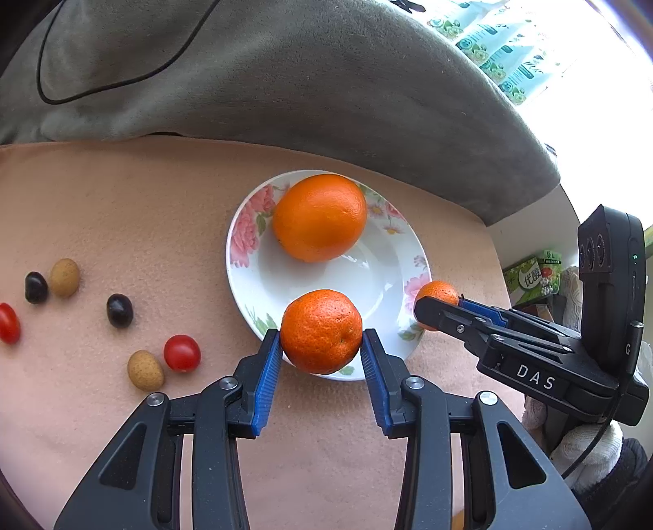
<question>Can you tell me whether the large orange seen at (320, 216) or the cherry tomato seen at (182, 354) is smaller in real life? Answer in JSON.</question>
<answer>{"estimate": "cherry tomato"}</answer>
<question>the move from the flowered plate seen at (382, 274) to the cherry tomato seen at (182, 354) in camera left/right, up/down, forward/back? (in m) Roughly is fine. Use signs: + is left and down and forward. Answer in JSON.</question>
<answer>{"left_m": 0.14, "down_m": 0.05, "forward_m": -0.10}</answer>
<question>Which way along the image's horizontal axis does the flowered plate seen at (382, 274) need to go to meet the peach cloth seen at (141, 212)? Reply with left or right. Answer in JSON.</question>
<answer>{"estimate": "left"}</answer>
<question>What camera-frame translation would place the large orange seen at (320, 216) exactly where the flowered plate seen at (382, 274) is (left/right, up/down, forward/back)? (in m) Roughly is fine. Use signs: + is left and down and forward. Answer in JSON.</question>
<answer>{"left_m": -0.06, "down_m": 0.04, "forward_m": 0.07}</answer>
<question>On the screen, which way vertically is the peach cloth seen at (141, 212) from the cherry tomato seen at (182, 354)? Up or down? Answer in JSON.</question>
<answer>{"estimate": "up"}</answer>
